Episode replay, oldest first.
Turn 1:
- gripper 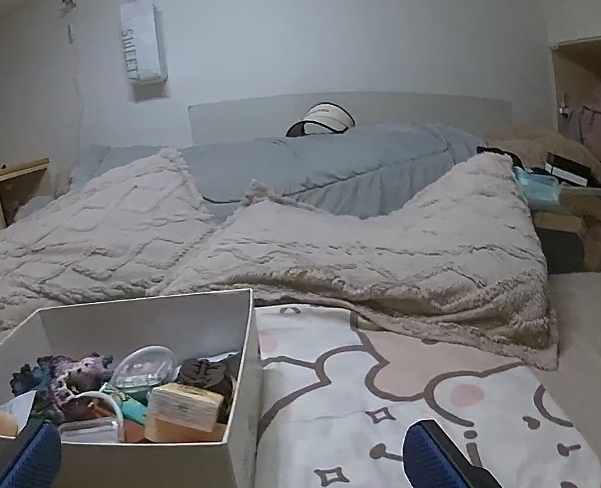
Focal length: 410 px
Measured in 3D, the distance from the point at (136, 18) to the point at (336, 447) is 130.2 centimeters.
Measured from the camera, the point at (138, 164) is 94.2 centimeters away.
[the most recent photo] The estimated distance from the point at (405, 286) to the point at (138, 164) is 71.2 centimeters.
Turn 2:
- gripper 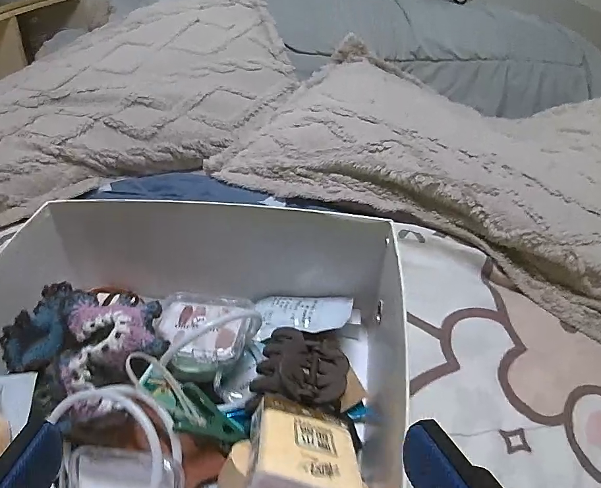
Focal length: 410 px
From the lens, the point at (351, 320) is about 34.7 centimeters away.
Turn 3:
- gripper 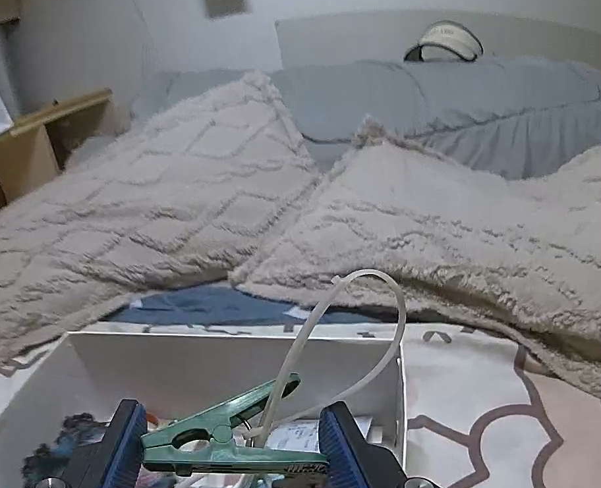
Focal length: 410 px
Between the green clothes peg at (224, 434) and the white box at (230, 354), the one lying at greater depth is the white box.
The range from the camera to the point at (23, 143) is 88.0 centimeters.
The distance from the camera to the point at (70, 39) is 107.5 centimeters.
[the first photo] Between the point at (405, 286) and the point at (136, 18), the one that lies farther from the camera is the point at (136, 18).
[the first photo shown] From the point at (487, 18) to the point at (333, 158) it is 92.6 centimeters.
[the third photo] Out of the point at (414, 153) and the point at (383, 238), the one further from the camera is the point at (414, 153).
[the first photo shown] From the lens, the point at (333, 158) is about 103.3 centimeters away.
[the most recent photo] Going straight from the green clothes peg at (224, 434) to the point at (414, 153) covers 69.3 centimeters.
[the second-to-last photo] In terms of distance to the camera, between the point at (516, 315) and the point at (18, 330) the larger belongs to the point at (516, 315).
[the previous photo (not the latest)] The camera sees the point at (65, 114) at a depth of 52.5 centimeters.
